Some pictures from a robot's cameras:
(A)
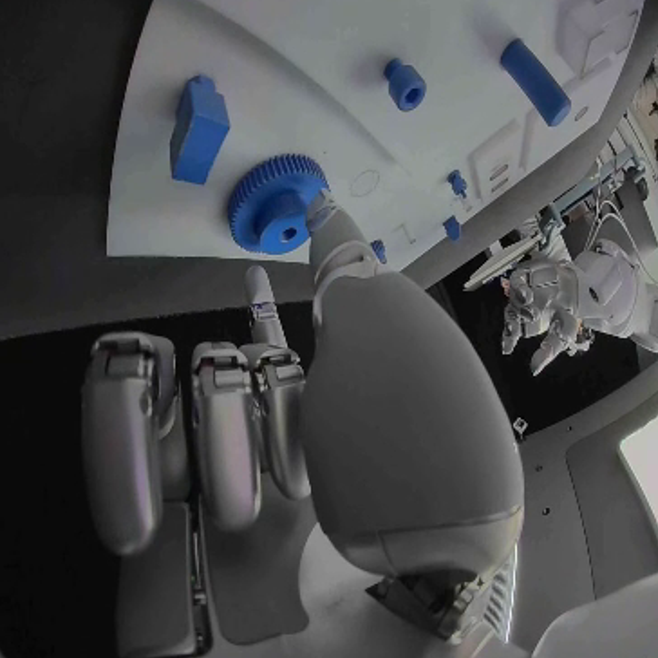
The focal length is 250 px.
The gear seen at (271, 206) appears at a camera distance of 0.12 meters.
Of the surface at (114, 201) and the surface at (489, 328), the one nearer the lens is the surface at (114, 201).
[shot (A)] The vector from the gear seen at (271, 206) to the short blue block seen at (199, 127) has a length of 0.06 meters.
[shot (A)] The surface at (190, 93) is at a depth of 0.05 meters.
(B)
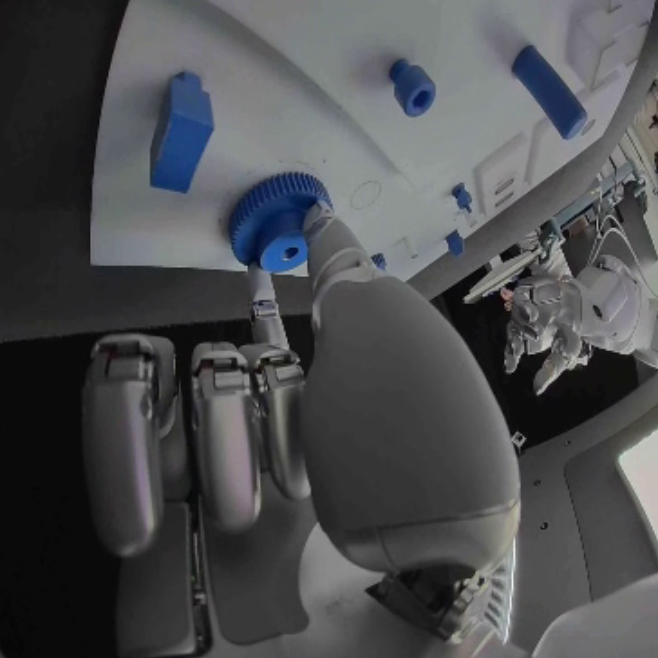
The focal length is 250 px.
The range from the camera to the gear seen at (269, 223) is 0.12 meters.
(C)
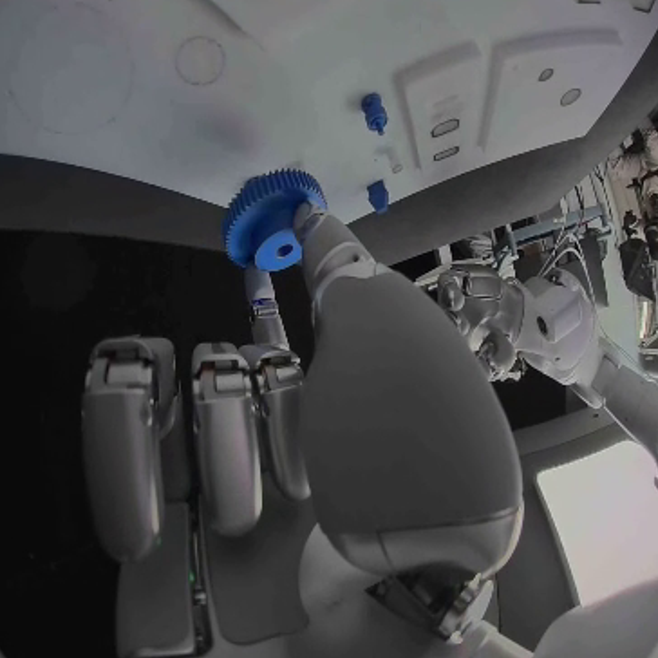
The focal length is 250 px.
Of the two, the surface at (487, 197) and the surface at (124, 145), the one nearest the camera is the surface at (124, 145).
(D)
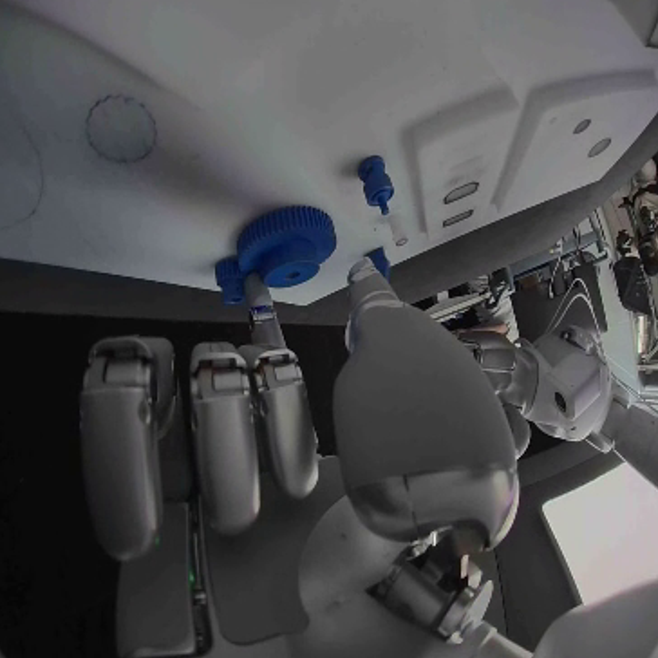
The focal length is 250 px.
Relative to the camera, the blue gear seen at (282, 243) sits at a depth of 0.12 meters.
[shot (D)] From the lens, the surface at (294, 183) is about 0.10 meters away.
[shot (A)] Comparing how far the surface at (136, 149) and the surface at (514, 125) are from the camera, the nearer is the surface at (136, 149).
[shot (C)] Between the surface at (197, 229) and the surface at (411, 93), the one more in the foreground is the surface at (411, 93).
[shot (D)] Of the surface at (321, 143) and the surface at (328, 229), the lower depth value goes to the surface at (321, 143).
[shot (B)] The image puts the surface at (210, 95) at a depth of 0.06 meters.
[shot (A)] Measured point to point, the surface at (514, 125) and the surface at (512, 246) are 1.60 meters apart.
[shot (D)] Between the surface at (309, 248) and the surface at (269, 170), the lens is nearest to the surface at (269, 170).
